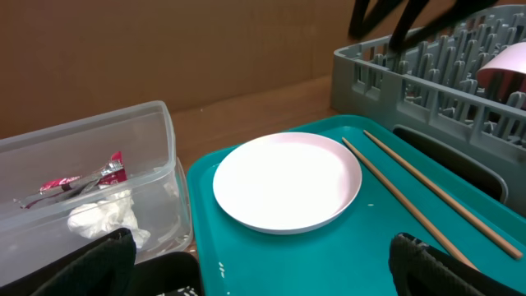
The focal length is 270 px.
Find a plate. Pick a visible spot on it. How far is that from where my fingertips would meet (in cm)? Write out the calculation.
Where the fingertips would meet: pixel (261, 243), depth: about 9.5 cm
Plate: pixel (288, 178), depth: about 35.0 cm
Forward = object depth - fingertip depth = 35.0 - 9.5 = 25.5 cm
Right of the fingertips: about 3.3 cm
Down from the fingertips: about 0.5 cm
Distance = sqrt(forward^2 + right^2 + down^2) = sqrt(25.5^2 + 3.3^2 + 0.5^2) = 25.7 cm
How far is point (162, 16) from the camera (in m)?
0.495
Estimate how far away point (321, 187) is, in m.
0.330
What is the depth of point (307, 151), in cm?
39.7
